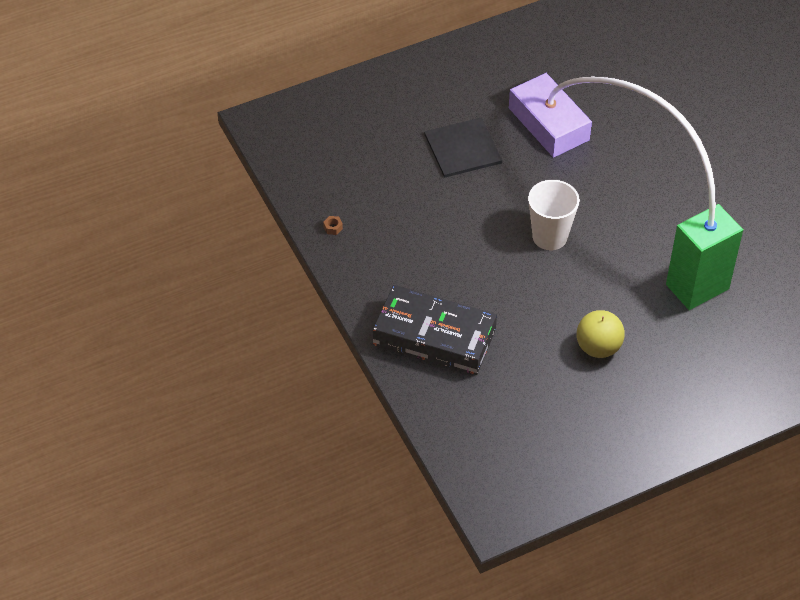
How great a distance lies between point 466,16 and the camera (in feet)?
13.27

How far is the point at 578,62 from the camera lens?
3.01m

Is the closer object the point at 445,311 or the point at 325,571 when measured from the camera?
the point at 445,311

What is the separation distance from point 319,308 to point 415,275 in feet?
2.74

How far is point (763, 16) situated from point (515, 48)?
1.402 ft

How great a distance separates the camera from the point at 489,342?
2.65m

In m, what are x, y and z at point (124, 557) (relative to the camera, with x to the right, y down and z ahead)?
(-0.486, 0.454, 3.220)

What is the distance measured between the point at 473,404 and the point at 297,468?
806 mm

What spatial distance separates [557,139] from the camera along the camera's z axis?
112.16 inches

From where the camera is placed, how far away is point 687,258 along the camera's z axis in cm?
263.2

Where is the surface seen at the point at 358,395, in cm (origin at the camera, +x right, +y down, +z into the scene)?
(-7.8, 17.9, 343.0)

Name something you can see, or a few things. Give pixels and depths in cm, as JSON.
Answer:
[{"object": "tile", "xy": [463, 147], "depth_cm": 288.5}, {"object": "cup", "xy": [552, 213], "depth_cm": 278.0}]

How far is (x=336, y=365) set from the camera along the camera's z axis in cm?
347.1

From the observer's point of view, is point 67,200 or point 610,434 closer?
point 610,434

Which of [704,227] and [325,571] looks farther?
[325,571]

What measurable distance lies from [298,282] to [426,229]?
0.84m

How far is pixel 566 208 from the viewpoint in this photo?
2.76m

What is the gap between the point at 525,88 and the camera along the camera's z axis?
290.8cm
